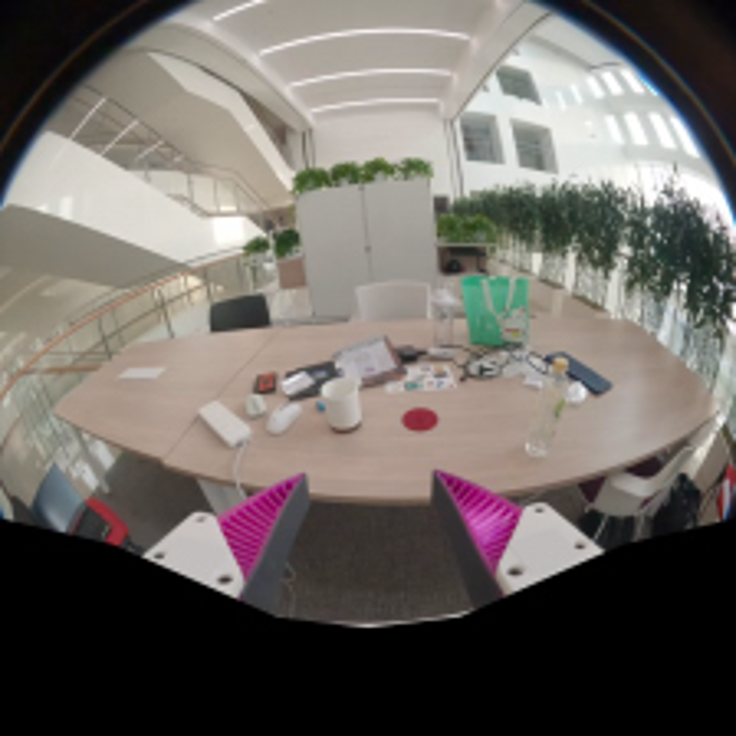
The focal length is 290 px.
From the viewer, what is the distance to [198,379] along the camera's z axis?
101.1 cm

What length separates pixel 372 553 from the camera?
1.049m

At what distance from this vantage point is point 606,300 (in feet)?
7.667

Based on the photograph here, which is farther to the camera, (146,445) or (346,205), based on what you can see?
(346,205)

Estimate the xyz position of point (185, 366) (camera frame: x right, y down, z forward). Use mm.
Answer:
(-857, -1, 1157)

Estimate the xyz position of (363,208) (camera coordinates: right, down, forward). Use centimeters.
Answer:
(-5.5, -177.5, 289.5)

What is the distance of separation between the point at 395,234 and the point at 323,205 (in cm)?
90.3

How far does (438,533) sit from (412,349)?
32.69 inches

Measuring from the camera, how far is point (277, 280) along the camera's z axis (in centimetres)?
348.8

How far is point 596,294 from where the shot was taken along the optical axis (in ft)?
8.159

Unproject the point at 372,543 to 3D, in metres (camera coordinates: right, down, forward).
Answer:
(0.022, 0.782, 1.096)

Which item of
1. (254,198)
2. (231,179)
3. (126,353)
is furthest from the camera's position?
(254,198)

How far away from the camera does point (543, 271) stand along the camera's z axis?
3.586 metres

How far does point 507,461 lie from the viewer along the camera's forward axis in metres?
0.534

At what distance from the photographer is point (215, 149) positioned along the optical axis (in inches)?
151.22

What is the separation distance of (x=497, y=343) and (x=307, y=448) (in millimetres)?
782

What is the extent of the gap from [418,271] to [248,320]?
210.6 centimetres

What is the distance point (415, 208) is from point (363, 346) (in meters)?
2.539

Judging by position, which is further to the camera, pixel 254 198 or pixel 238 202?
pixel 254 198

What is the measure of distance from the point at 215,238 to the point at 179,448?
5.027 meters

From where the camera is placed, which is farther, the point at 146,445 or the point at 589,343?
the point at 589,343

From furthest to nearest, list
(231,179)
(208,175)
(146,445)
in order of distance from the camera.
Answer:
(231,179) > (208,175) > (146,445)

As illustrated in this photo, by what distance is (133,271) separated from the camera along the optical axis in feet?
8.907
